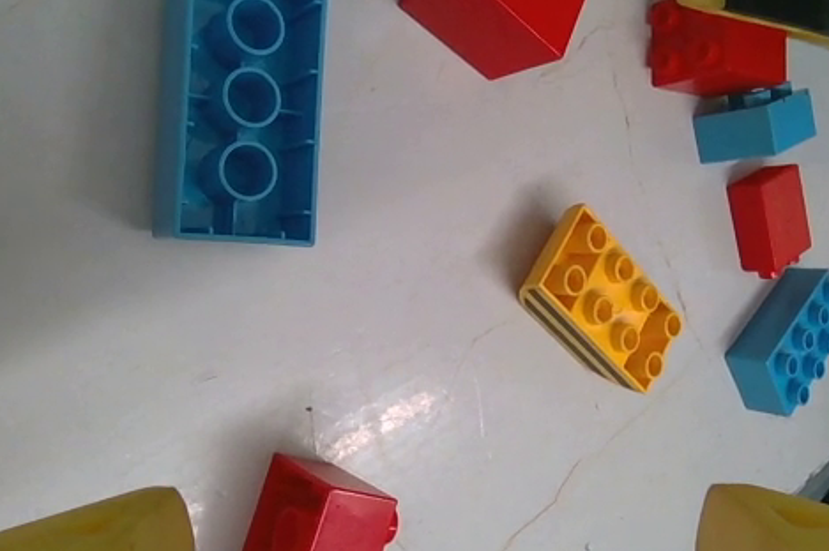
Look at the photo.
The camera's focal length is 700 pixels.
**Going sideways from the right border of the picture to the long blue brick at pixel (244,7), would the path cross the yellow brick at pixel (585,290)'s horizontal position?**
yes

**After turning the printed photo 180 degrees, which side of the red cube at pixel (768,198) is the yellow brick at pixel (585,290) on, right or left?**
right

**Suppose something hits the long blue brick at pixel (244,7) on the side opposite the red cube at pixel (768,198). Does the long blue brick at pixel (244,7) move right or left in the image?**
right

